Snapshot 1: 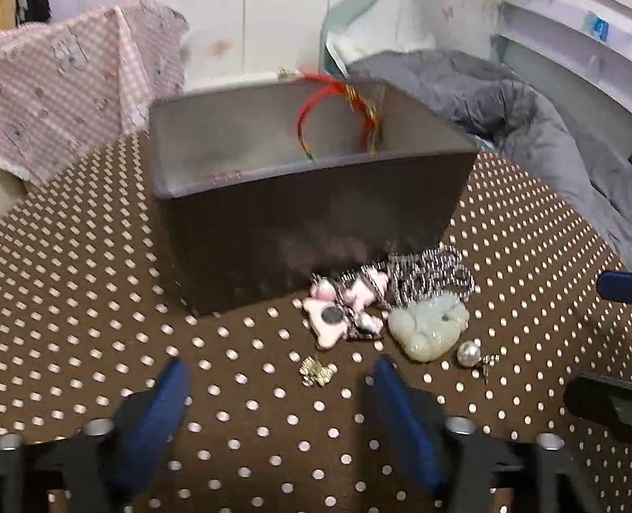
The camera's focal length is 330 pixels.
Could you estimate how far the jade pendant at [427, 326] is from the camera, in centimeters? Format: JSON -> {"answer_cm": 14.1}
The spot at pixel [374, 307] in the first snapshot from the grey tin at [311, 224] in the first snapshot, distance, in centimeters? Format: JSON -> {"answer_cm": 5.4}
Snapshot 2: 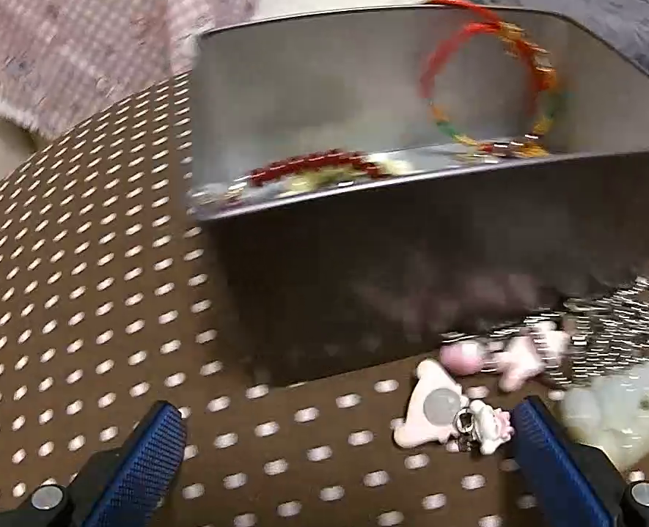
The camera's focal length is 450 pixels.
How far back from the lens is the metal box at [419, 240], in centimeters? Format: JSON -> {"answer_cm": 9.1}
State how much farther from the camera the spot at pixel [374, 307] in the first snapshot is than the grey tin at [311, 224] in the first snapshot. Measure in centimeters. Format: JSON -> {"answer_cm": 2.8}
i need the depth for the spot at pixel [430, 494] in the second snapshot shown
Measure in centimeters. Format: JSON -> {"answer_cm": 10.4}
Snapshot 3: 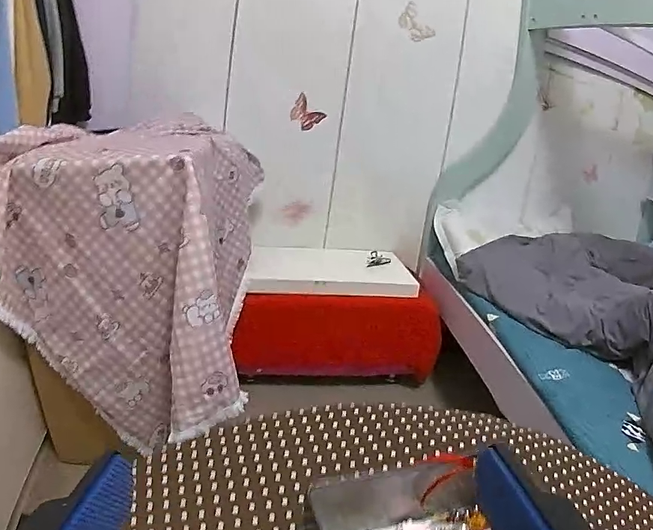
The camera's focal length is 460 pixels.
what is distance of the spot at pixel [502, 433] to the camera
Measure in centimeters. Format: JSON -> {"answer_cm": 37.8}
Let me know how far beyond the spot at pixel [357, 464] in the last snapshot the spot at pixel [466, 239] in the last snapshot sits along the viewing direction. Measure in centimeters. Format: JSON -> {"answer_cm": 122.9}
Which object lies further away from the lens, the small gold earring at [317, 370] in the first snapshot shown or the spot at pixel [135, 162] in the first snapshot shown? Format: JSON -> {"answer": "spot at pixel [135, 162] in the first snapshot shown"}
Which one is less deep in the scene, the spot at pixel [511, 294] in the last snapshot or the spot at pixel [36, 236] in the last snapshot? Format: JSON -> {"answer": "spot at pixel [36, 236] in the last snapshot"}
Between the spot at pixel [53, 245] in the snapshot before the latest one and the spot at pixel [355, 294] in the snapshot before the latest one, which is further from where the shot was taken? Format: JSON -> {"answer": "spot at pixel [53, 245] in the snapshot before the latest one"}
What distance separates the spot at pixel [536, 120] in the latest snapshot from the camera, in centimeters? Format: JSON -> {"answer_cm": 163.2}
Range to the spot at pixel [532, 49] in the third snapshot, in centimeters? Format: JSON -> {"answer_cm": 149.6}
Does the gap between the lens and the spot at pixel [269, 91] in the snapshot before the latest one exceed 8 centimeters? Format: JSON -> {"answer": true}
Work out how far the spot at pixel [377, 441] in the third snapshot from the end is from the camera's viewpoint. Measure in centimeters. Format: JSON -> {"answer_cm": 11.0}
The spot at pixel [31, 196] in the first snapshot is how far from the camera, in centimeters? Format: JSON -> {"answer_cm": 18.9}
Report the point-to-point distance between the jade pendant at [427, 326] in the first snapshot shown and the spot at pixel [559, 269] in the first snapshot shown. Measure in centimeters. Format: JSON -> {"answer_cm": 13.7}
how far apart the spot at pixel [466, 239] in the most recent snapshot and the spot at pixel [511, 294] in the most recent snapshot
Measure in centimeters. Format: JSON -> {"answer_cm": 32.9}
